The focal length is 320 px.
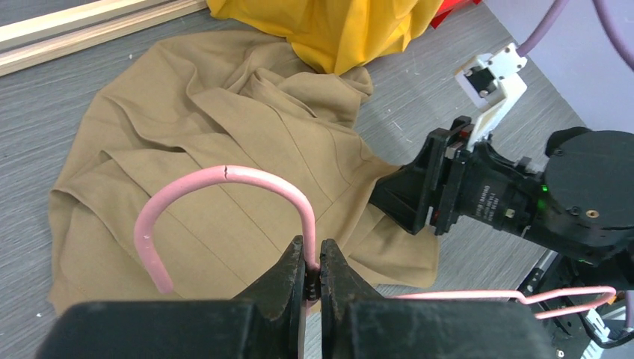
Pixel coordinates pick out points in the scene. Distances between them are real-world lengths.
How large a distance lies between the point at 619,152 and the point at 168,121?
355 mm

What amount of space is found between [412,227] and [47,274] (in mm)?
319

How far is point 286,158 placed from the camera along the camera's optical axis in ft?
1.104

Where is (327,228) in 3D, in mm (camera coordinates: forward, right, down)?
(334, 11, 48)

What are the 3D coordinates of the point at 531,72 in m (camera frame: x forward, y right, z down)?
(0.564, 0.380, -0.193)

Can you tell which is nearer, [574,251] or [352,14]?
[574,251]

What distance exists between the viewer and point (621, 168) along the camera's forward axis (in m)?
0.178

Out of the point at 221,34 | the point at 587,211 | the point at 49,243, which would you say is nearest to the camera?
the point at 587,211

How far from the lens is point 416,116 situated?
445mm

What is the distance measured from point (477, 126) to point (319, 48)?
8.80 inches

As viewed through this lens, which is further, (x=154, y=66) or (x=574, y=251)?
(x=154, y=66)

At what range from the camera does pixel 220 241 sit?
302mm

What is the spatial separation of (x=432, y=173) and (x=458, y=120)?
0.051m

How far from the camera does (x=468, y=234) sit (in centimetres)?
41.3

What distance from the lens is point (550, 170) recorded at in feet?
0.632

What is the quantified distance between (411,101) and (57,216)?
1.385 ft

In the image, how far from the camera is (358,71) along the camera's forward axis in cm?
40.8

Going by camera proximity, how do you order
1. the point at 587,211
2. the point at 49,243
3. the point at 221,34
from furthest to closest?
the point at 221,34
the point at 49,243
the point at 587,211

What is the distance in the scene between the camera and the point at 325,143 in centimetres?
35.1

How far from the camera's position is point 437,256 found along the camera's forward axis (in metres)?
0.367

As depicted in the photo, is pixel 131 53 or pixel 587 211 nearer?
pixel 587 211

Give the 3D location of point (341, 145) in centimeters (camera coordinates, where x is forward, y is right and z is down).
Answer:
(36.1, 2.7, -4.0)

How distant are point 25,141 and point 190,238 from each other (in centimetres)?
17.1
